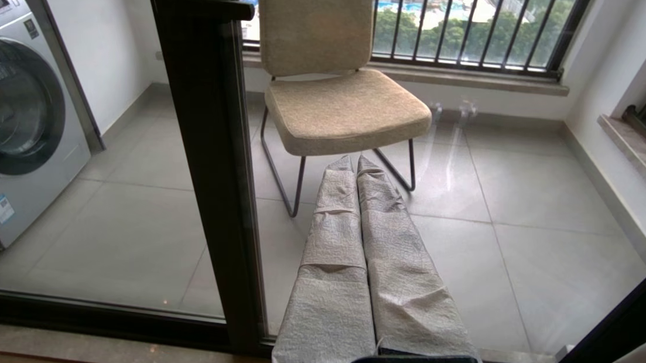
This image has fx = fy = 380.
additional distance the spot at pixel (85, 206) beyond the washing machine at pixel (2, 111): 0.30 meters
closest to lens, the spot at pixel (491, 191) or the spot at pixel (290, 247): the spot at pixel (290, 247)
which farther the spot at pixel (437, 126) vs the spot at pixel (326, 67): the spot at pixel (437, 126)
point-to-point distance the washing machine at pixel (2, 111)–the spot at pixel (173, 19): 1.22 meters
the spot at pixel (180, 343) camera range: 1.13 meters
estimated depth of the spot at pixel (173, 19): 0.48 meters
